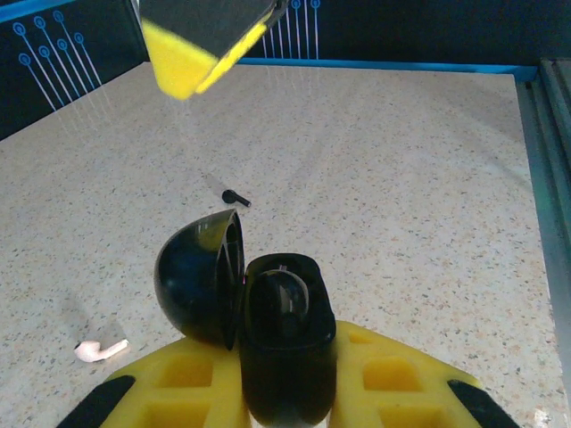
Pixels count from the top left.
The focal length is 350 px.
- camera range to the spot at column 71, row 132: 52 centimetres
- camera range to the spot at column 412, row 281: 26 centimetres
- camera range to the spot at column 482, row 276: 25 centimetres
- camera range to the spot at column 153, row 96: 60 centimetres
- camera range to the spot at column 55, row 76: 59 centimetres
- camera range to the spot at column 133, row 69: 72 centimetres
